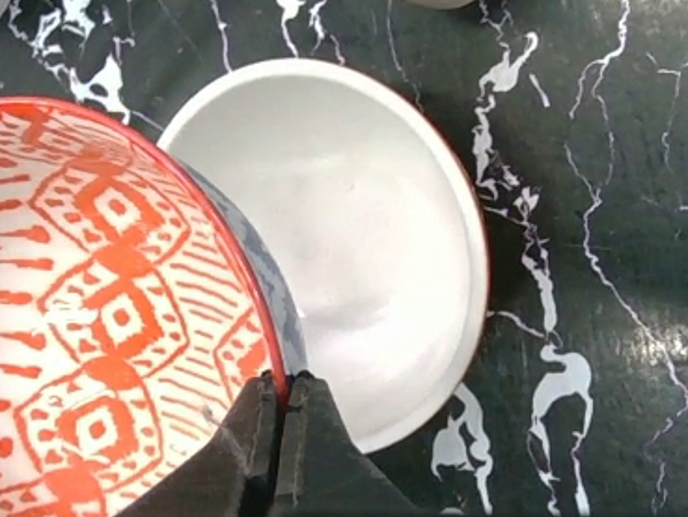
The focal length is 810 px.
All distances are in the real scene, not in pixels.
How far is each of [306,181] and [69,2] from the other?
0.141 meters

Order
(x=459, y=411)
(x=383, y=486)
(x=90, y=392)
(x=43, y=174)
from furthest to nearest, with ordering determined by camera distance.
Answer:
(x=459, y=411), (x=90, y=392), (x=43, y=174), (x=383, y=486)

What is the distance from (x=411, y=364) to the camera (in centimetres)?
24.6

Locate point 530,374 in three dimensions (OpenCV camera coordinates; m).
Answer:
(0.062, 0.039, 0.269)

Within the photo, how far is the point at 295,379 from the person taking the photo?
141mm

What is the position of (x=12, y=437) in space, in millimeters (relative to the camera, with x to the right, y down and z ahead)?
(-85, 46, 203)

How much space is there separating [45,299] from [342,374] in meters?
0.097

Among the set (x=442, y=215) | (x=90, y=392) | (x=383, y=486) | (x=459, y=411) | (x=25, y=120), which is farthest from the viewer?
(x=459, y=411)

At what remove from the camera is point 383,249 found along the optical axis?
0.257 m

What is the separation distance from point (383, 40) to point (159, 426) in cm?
14.7

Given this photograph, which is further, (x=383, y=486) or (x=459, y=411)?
(x=459, y=411)

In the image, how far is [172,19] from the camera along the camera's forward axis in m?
0.309

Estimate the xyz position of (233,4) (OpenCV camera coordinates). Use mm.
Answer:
(-40, -91, 296)

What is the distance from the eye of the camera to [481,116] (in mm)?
262

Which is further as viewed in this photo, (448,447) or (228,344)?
(448,447)

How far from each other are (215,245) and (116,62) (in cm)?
16.8

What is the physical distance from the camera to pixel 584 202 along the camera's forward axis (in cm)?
25.2

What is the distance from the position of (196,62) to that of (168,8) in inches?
0.92

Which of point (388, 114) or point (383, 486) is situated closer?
point (383, 486)

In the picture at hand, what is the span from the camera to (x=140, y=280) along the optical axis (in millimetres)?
202

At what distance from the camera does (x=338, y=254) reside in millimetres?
265

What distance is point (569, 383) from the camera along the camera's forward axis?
0.864 feet

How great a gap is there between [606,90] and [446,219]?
0.061m
